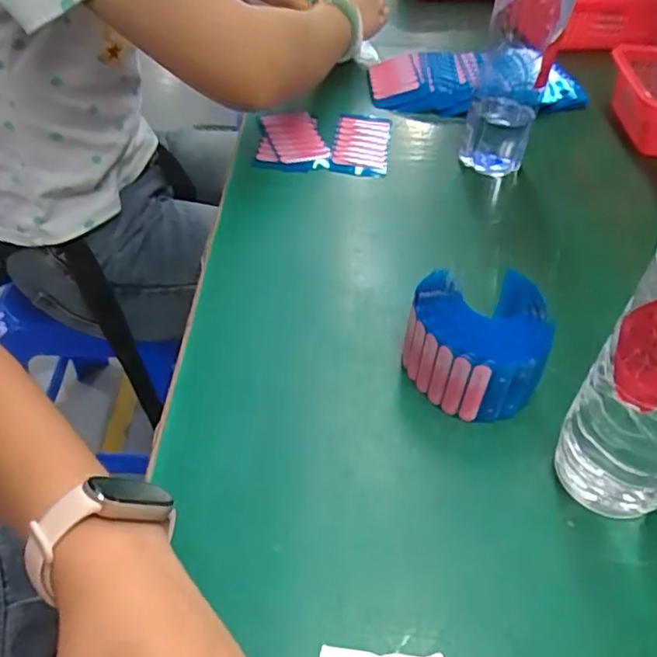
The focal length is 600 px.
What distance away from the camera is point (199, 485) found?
34.4 centimetres

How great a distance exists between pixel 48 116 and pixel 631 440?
2.026 ft

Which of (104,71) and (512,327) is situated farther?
(104,71)

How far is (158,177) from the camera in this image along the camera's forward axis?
0.811 meters

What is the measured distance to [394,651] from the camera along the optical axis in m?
0.281

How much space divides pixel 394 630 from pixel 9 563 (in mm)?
279

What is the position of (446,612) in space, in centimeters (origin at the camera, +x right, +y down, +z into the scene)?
(5.9, 14.2, 30.0)

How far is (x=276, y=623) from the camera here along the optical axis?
0.287 m

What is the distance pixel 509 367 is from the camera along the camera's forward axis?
1.130 feet

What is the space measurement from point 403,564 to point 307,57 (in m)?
0.444

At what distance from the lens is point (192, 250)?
0.774 metres

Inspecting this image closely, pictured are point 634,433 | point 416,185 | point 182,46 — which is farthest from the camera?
point 416,185

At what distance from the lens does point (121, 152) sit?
71.9cm

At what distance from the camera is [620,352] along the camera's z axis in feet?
0.908

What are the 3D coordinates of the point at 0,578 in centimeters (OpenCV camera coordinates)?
(-22.0, 16.8, 40.3)

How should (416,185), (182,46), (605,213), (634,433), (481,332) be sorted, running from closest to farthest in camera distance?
(634,433) → (481,332) → (182,46) → (416,185) → (605,213)

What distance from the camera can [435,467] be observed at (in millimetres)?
361

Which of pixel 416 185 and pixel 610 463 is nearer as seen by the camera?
pixel 610 463

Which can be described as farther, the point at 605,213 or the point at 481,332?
the point at 605,213

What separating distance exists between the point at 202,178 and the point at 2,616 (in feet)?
1.944

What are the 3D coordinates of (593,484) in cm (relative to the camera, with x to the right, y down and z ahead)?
(14.7, 8.7, 33.4)

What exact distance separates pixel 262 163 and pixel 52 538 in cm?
41.7

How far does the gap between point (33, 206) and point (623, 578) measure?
0.653 metres
